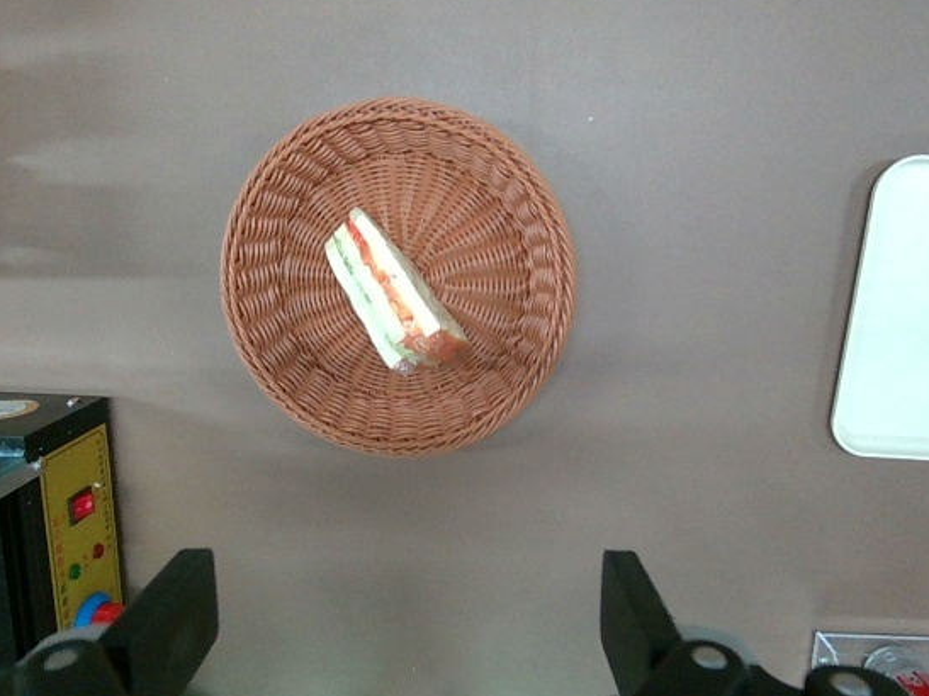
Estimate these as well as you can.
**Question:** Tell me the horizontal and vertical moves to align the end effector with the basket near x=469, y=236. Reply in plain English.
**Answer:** To face the basket near x=469, y=236 head-on, the hand should translate 2.0 centimetres right and 8.1 centimetres up.

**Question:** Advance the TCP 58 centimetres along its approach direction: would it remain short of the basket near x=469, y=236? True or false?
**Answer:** False.

